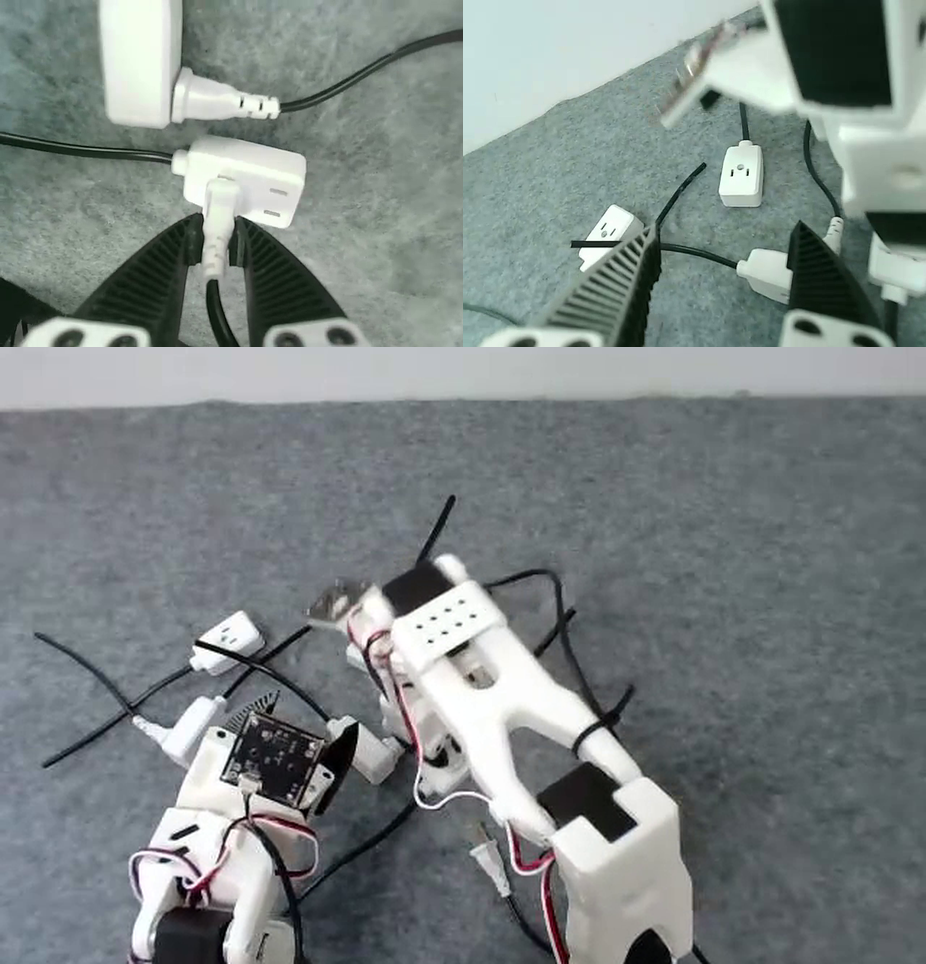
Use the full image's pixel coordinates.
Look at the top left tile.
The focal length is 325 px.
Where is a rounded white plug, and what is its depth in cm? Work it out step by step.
Pixel: (218, 198)
Endpoints: (203, 228), (232, 233)
Apparent size = sqrt((232 - 203)**2 + (233 - 228)**2) = 29 px
Actual size ~ 1.1 cm
Depth = focal length * actual size / apparent size = 325 * 1.1 / 29 = 12.3 cm
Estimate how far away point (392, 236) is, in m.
0.169
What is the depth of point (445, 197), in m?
0.153
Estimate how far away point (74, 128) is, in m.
0.148
